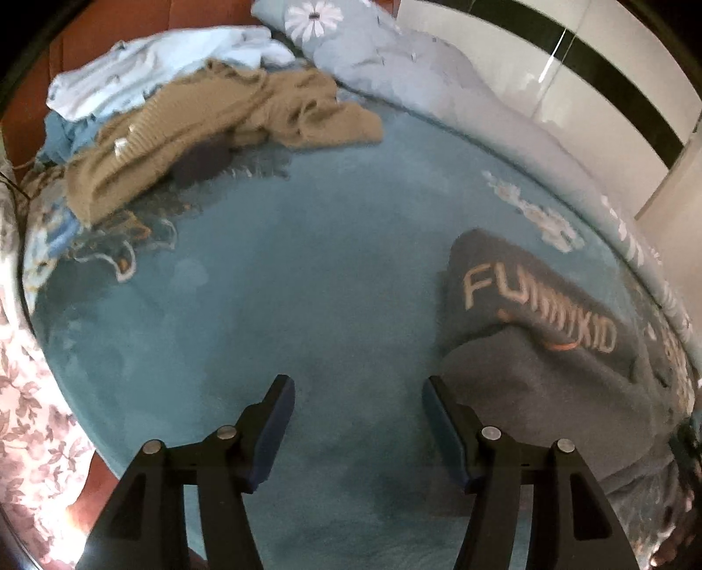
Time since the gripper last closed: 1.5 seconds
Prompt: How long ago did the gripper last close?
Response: 1.5 seconds

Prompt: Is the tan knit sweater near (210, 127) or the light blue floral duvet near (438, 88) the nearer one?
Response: The tan knit sweater.

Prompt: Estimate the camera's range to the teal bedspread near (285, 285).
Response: Around 16.1cm.

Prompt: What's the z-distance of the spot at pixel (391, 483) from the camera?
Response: Around 11.4cm.

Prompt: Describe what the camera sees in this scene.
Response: Clothes lie on a teal cover, with a dark grey garment on the right and a tan knit item among a pile at the upper left. A pale blue bedding piece with white flowers runs along the far edge. Two black gripper fingers reach in from the bottom of the view.

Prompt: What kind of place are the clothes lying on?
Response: A bed with a teal cover

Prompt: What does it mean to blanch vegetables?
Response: Boil them briefly, then cool them in ice water

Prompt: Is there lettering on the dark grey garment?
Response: Yes, there is.

